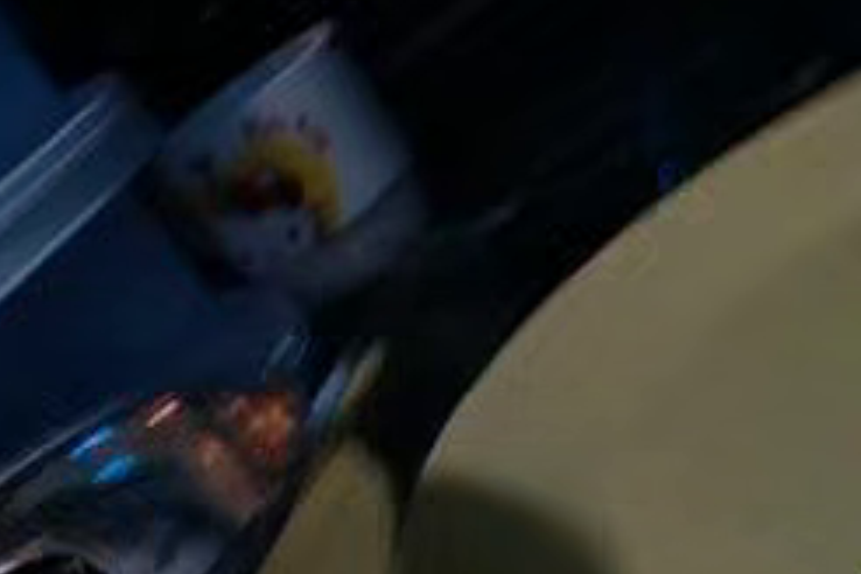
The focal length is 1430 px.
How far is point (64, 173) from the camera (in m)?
0.421
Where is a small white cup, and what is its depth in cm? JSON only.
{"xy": [288, 169], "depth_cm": 52.3}
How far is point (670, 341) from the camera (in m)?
0.330
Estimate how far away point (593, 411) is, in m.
0.320
